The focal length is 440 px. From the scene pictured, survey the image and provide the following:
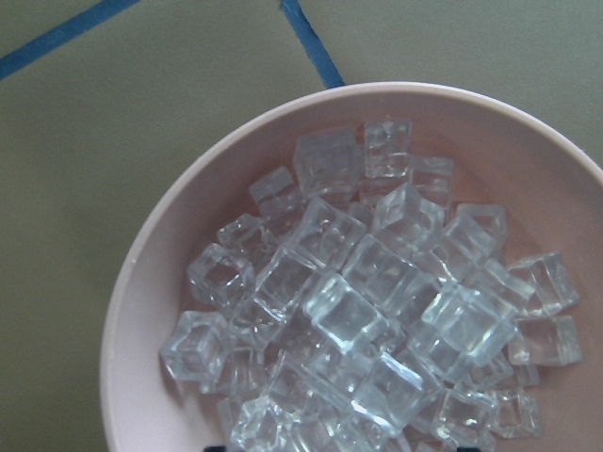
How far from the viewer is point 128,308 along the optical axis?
0.498 feet

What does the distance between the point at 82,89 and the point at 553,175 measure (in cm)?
23.7

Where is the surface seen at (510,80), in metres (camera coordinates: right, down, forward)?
(0.119, -0.083, 0.250)

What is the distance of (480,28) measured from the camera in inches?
9.81

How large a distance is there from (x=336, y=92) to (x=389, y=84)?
0.060ft

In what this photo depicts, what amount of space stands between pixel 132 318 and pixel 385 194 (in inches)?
4.40

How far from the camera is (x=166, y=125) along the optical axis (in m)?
0.24

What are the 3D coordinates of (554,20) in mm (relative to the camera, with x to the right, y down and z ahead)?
(146, -118, 251)

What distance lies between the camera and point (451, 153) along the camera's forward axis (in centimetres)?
18.9

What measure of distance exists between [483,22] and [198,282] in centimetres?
21.4

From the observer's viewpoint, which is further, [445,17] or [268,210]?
[445,17]

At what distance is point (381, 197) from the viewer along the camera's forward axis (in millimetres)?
187

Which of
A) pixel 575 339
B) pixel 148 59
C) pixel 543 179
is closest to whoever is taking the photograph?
pixel 543 179

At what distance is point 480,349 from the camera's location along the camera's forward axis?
0.18m

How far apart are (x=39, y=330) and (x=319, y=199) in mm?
180

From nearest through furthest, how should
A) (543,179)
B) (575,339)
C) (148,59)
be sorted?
(543,179), (575,339), (148,59)

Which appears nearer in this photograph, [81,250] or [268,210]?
[268,210]

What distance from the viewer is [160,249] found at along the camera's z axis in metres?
0.16

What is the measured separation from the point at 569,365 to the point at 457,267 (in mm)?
73

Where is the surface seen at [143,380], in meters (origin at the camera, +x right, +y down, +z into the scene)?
(-0.062, 0.061, 0.169)

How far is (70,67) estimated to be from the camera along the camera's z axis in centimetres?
24.1

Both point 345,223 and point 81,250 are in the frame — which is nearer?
point 345,223

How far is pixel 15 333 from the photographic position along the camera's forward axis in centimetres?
24.3
